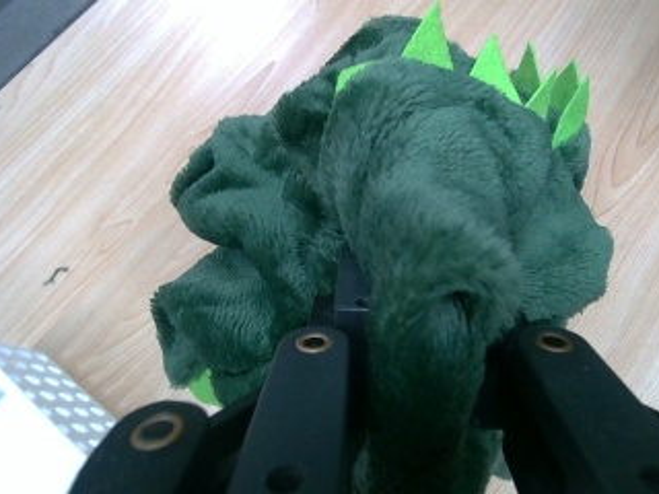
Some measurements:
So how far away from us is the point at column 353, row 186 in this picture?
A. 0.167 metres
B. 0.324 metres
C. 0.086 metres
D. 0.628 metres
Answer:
C
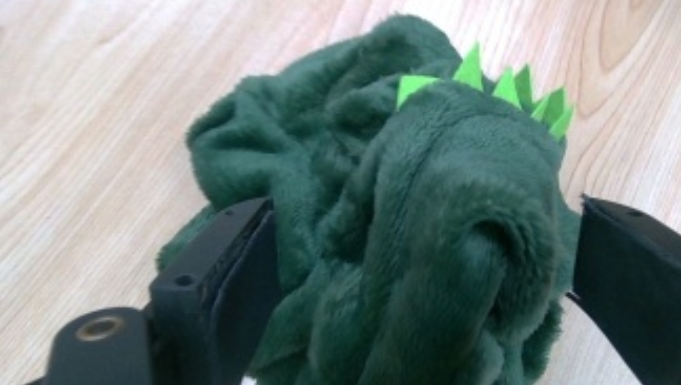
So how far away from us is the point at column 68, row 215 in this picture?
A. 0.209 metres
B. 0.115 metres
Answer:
A
